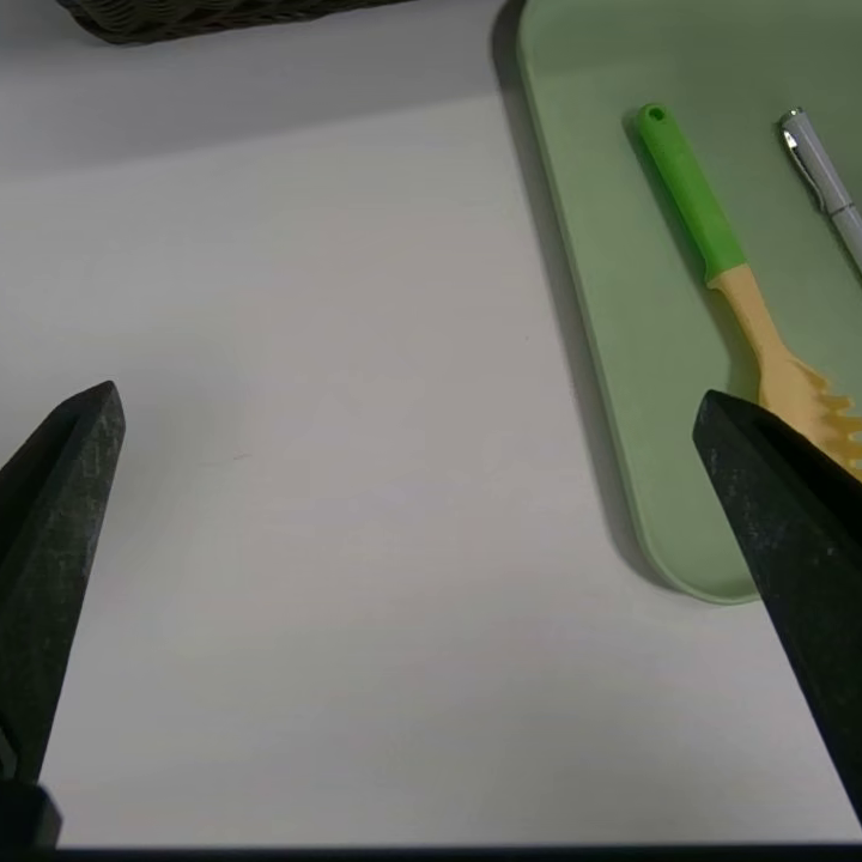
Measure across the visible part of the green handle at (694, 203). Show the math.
True size ≈ 7.8 cm
Edges: (648, 104), (726, 270)
Size in the image = sqrt((726 - 648)^2 + (270 - 104)^2) = 183 px
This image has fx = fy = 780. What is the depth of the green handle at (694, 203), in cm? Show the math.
Depth = focal length * true size / size in the image = 780 * 7.8 / 183 = 33.2 cm
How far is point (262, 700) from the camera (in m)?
0.290
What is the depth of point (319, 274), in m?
0.312
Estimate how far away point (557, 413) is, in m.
0.309
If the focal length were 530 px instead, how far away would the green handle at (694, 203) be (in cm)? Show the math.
Depth = focal length * true size / size in the image = 530 * 7.8 / 183 = 22.6 cm
